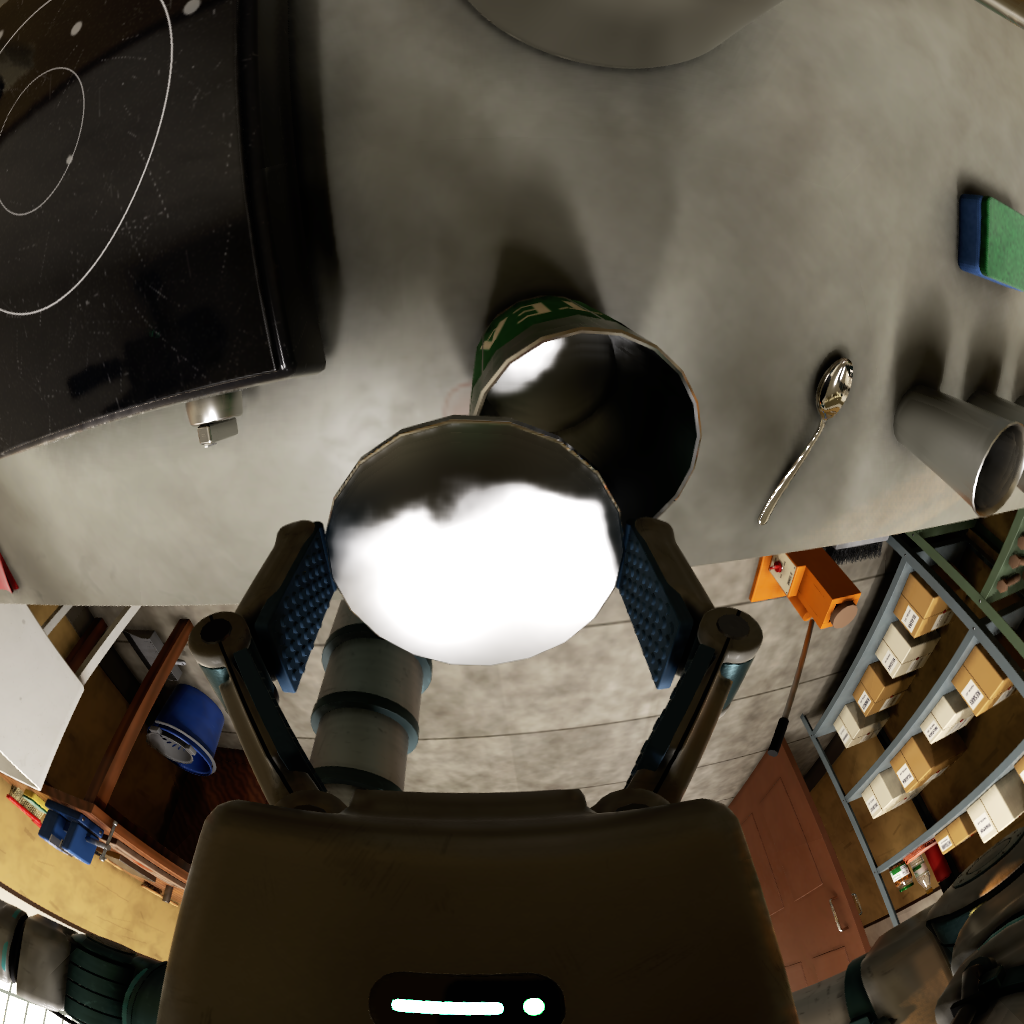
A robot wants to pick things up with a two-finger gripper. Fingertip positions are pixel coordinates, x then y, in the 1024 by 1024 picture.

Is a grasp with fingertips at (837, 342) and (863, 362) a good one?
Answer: No

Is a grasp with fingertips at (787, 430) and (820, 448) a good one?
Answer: Yes

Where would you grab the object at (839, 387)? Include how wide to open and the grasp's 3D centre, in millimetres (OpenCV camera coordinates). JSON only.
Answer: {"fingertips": [[788, 419], [832, 434]], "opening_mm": 45, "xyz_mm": [210, -60, 286]}

